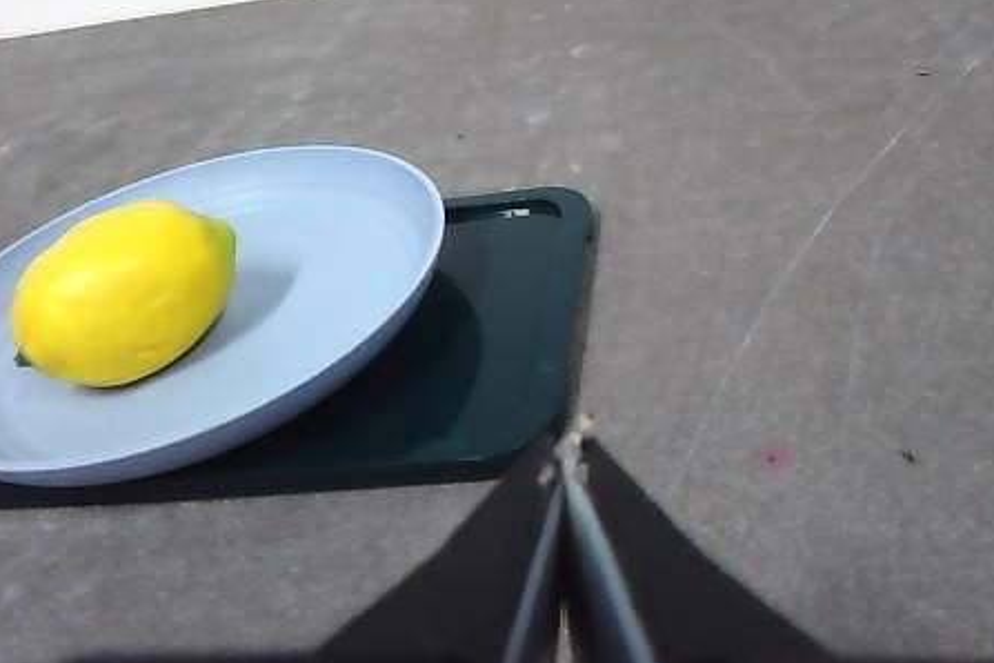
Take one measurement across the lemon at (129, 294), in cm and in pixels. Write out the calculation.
Actual size: about 5.7 cm
Edge pixels: (73, 226), (179, 355)
Size in pixels = sqrt((179 - 73)^2 + (355 - 226)^2) = 167 px
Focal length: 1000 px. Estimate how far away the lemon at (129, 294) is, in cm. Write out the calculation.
Distance from the camera = focal length * actual size / size in pixels = 1000 * 5.7 / 167 = 34.1 cm
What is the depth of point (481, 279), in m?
0.389
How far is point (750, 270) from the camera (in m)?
0.370
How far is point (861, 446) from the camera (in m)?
0.289
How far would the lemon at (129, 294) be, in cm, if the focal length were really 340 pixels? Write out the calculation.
Distance from the camera = focal length * actual size / size in pixels = 340 * 5.7 / 167 = 11.6 cm
